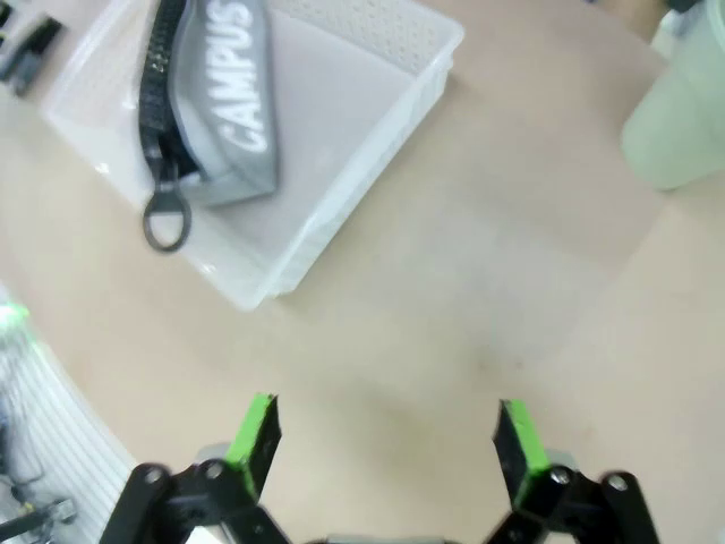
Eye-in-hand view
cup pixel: [682, 113]
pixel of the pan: No pan in this image.
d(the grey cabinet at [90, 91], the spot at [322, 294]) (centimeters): Not in the image.
